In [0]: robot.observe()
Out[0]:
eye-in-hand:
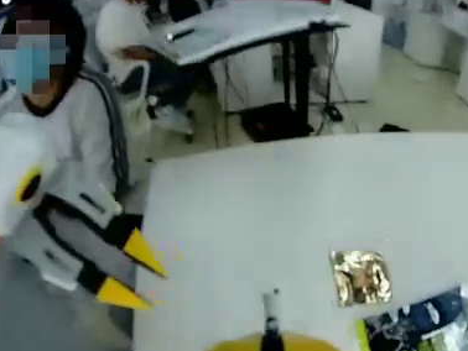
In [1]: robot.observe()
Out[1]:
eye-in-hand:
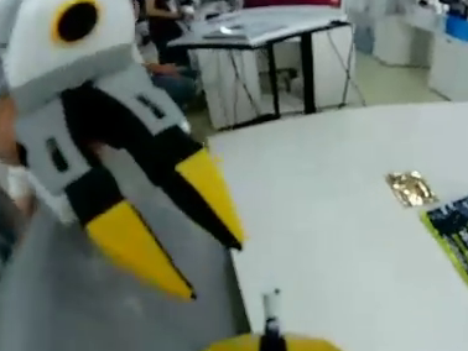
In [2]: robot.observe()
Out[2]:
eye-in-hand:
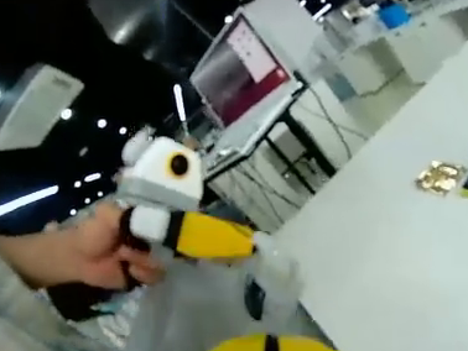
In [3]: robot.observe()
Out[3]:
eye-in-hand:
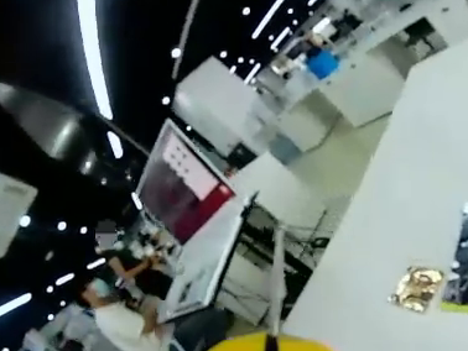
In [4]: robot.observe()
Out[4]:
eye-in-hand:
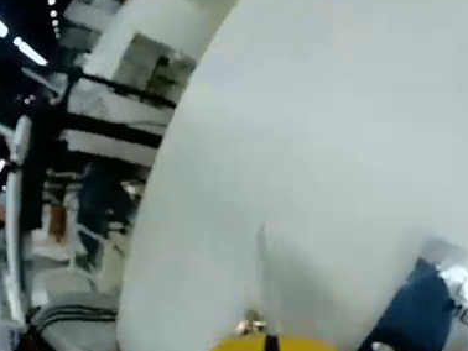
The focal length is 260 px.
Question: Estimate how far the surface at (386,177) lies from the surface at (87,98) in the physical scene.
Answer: 165.1 centimetres.

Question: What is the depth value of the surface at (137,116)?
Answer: 159.4 centimetres.

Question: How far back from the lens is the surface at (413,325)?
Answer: 8.7 centimetres.

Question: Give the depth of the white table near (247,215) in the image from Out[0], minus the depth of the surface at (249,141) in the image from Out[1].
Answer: -12.7 centimetres.

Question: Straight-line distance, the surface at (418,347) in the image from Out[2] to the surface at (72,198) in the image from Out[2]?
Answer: 597.7 centimetres.

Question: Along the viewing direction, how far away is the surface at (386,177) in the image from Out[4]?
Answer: 12.2 centimetres.

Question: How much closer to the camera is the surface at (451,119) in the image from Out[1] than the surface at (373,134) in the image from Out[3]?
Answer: 205.1 centimetres.

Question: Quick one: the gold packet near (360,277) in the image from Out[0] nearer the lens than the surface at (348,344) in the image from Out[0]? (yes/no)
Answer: No.

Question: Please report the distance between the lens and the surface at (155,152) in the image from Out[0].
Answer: 179.0 centimetres.

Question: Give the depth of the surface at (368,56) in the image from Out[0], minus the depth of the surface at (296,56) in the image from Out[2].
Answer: -259.3 centimetres.

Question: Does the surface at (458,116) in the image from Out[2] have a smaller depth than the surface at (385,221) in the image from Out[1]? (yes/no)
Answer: No.

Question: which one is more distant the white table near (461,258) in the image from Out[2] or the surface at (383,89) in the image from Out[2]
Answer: The surface at (383,89) in the image from Out[2].

